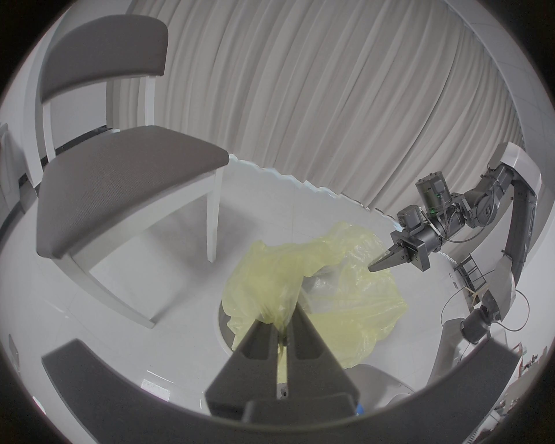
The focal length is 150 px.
[request] Distance of the point at (323, 192) from the lens, in meters? Format: JSON
[reply] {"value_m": 1.42}
[request] Judging by depth only, is the point at (377, 227) nearer to the viewer than the point at (234, 213)? Format: JSON
[reply] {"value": false}
[request] Out of the point at (144, 196) and the point at (213, 187), which one is the farther away? Format: JSON
[reply] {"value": "point at (213, 187)"}
[request] Let me know whether the point at (357, 197) is farther from the camera than 0.88 metres. Format: JSON
[reply] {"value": true}
